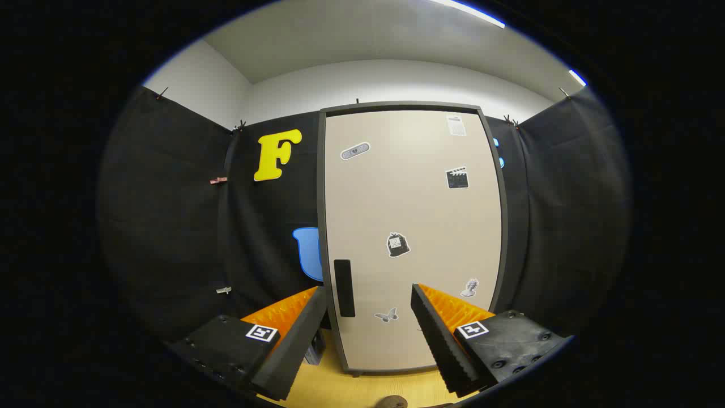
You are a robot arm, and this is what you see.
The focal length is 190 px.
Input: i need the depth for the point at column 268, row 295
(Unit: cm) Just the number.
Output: 74.3
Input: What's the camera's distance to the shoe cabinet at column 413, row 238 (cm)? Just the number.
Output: 33.0
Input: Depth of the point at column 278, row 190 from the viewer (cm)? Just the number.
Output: 79.4
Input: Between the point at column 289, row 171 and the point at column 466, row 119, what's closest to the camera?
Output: point at column 466, row 119
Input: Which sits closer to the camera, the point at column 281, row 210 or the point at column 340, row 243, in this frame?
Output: point at column 340, row 243
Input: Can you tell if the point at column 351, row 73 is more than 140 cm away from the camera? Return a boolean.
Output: false
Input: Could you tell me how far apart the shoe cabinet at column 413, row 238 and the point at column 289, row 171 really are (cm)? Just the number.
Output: 70.4
